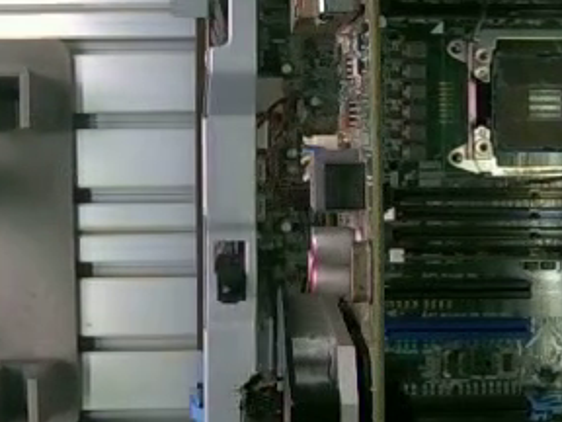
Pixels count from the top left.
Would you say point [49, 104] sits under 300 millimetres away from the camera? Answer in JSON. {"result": false}
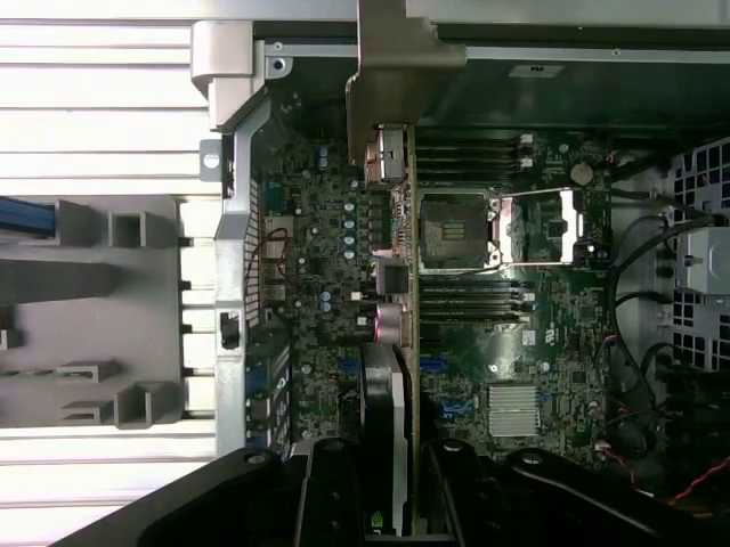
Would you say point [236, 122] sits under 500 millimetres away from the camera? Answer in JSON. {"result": true}
